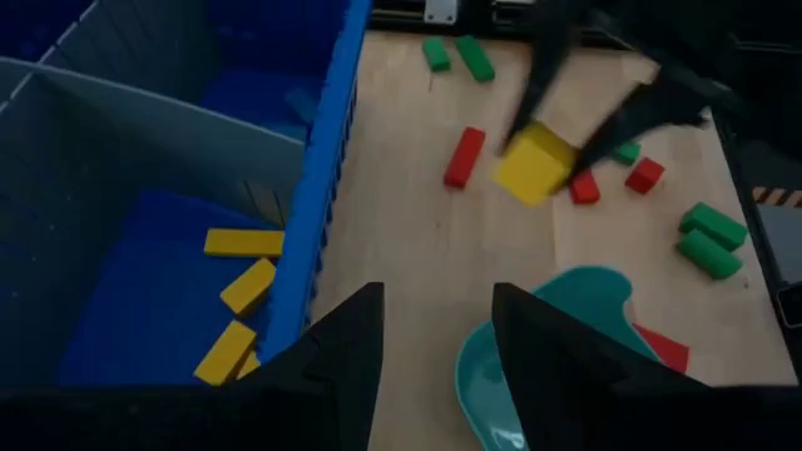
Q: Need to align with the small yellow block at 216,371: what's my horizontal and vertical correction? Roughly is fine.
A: 19 cm left, 21 cm down
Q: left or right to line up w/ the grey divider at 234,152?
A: left
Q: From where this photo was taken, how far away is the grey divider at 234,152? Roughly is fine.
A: ~36 cm
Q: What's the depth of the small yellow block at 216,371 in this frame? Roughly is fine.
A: ~39 cm
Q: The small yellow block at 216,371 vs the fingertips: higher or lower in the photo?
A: lower
